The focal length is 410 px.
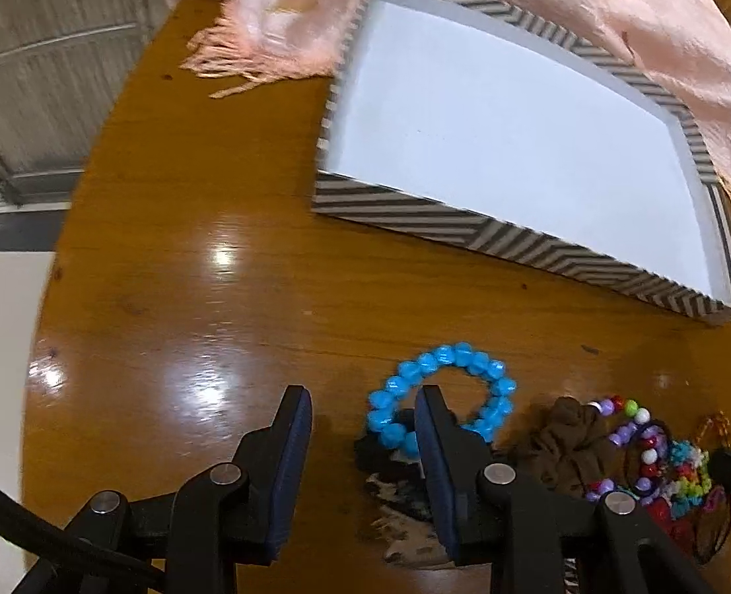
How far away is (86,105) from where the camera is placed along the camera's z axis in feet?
2.238

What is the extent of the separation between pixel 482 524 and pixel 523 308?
156mm

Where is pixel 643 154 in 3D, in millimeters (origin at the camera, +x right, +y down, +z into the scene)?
(244, -124, 279)

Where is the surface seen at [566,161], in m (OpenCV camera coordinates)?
(0.141, -0.095, 0.249)

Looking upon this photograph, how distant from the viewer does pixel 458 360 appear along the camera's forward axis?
18.2 cm

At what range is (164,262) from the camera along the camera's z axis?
179 mm

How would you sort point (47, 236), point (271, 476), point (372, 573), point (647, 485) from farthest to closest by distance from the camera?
1. point (47, 236)
2. point (647, 485)
3. point (372, 573)
4. point (271, 476)

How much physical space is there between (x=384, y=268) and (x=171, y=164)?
13.2cm

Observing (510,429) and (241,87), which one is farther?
(241,87)

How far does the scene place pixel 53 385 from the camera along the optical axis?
0.148m

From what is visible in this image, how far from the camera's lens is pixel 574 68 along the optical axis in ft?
0.956

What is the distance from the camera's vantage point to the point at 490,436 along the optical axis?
0.165m

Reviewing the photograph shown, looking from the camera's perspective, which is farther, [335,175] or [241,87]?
[241,87]

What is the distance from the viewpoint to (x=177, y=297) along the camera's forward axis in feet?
0.574

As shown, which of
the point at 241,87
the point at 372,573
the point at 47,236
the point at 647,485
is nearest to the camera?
the point at 372,573

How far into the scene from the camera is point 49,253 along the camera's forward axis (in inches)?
36.53

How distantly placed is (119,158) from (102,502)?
0.200 m

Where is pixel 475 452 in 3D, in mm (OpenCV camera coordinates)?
(26, 37, 88)

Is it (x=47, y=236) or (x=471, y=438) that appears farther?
(x=47, y=236)

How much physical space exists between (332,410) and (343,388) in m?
0.011

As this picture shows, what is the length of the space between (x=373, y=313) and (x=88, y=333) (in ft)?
0.457

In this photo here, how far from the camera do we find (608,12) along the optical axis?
27.0cm

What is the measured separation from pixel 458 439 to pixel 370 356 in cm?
9.3
